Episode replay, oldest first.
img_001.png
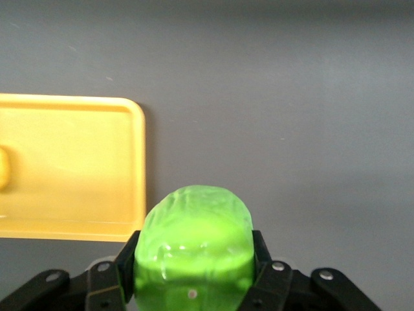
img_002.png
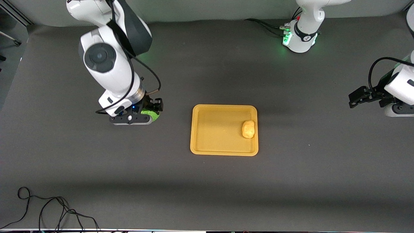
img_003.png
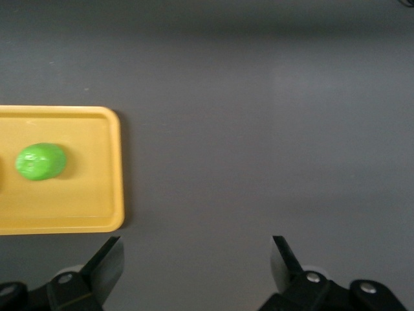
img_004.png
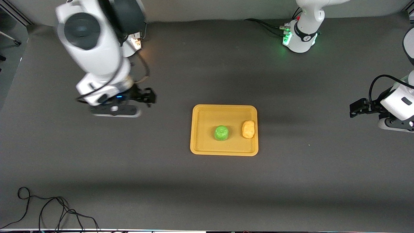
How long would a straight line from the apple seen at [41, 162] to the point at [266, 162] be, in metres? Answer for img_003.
0.459 meters.
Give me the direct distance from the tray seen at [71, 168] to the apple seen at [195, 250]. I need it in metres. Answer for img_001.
0.440 meters.
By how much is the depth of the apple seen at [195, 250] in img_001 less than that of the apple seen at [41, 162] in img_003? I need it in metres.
0.346 meters.
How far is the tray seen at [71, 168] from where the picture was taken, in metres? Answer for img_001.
0.478 meters.
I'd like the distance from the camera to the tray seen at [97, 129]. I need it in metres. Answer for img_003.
0.529 meters.
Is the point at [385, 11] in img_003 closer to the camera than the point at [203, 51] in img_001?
Nope.
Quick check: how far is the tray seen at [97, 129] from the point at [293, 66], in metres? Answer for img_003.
0.443 meters.
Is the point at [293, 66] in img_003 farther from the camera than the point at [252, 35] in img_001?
Yep.
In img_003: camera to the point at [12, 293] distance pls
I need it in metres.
0.095 meters.
